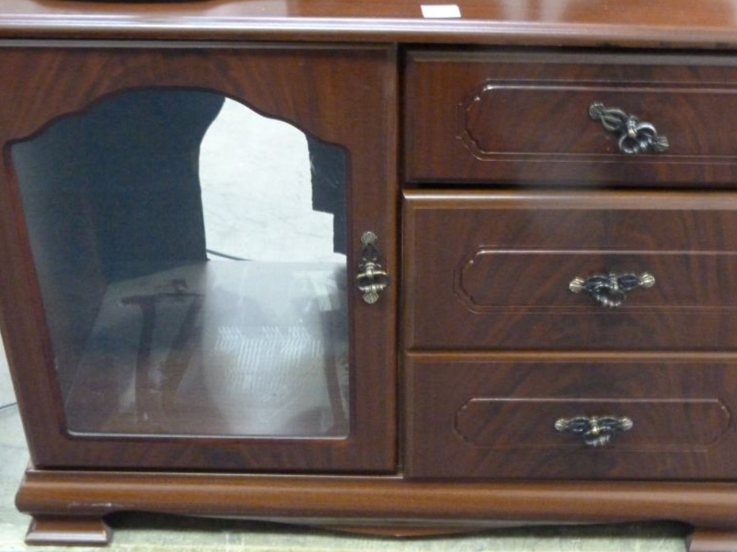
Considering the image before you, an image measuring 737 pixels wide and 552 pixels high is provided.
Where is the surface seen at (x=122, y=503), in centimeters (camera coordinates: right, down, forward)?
(-25, 24, 106)

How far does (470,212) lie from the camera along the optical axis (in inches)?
34.2

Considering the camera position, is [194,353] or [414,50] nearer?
[414,50]

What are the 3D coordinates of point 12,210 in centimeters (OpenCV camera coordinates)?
(-31, -6, 89)

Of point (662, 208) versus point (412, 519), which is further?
point (412, 519)

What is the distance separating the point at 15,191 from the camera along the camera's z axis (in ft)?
2.91

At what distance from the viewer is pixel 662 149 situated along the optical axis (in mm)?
829

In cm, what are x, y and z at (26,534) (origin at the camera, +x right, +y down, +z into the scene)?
(-37, 28, 110)

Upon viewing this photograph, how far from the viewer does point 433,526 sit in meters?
1.08

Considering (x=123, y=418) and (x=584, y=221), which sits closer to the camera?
(x=584, y=221)

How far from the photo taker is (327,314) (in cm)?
102

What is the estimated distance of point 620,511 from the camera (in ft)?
3.43

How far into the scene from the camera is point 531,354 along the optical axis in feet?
3.13

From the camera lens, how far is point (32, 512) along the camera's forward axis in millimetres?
1071

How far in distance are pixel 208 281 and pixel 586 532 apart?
1.61 feet

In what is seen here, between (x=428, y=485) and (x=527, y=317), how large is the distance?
23 centimetres

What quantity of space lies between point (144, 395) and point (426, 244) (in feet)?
1.22

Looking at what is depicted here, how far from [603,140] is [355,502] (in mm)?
459

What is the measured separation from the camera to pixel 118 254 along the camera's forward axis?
103cm

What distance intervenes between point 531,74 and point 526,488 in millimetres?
452

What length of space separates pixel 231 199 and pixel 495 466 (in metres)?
0.38
